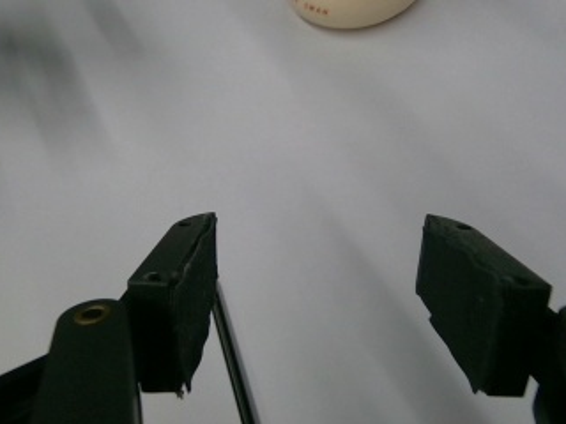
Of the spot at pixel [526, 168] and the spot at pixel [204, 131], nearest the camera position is the spot at pixel [526, 168].
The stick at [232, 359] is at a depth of 0.186 m.
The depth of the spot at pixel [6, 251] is 0.242 m.
